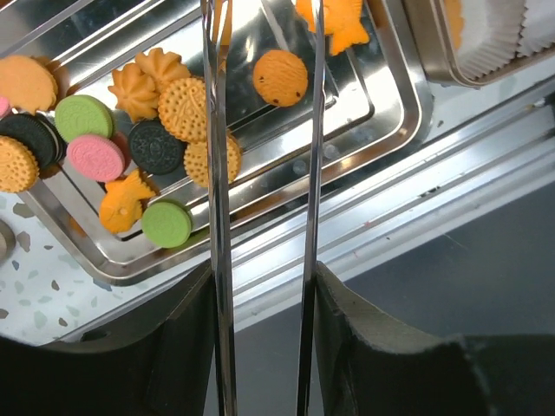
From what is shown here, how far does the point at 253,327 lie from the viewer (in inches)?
14.47

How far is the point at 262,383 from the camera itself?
400 millimetres

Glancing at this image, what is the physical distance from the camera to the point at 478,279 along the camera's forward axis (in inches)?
13.58

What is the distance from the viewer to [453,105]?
11.13 inches

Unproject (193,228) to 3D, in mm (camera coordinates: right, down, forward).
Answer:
(-85, 17, 323)

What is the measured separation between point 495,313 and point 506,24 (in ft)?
0.926

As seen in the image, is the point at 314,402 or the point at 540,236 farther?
the point at 314,402

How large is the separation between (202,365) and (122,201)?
0.736 ft

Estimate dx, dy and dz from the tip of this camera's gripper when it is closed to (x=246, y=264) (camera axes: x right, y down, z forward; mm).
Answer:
(-28, 30, 191)

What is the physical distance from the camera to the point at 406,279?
34.5 cm

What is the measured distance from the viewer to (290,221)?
322 millimetres

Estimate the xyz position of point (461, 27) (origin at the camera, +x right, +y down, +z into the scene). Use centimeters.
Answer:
(13.4, -13.8, 25.1)

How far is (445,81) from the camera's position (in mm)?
241

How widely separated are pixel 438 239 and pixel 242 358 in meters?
0.249

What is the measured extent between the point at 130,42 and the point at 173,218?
14.7cm

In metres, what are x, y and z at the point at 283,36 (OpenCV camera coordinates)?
(0.000, -0.134, 0.259)

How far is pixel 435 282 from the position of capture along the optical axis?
346 mm

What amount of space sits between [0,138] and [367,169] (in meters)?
0.299

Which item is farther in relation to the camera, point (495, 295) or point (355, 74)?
point (495, 295)

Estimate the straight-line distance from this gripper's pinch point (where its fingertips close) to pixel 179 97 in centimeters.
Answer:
16.6

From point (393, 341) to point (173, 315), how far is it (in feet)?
0.173

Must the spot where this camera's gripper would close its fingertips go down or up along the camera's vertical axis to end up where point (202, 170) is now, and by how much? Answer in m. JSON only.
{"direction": "up", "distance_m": 0.059}

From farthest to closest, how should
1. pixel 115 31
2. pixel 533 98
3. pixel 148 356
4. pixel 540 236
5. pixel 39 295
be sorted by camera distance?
pixel 39 295, pixel 540 236, pixel 533 98, pixel 115 31, pixel 148 356

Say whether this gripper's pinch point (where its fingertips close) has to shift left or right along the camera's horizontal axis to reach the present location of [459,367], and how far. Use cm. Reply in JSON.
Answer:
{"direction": "right", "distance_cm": 2.6}

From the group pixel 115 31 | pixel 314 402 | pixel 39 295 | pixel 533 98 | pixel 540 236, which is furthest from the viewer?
pixel 314 402

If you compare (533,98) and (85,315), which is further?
(85,315)

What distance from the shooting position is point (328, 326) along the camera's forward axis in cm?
9.5
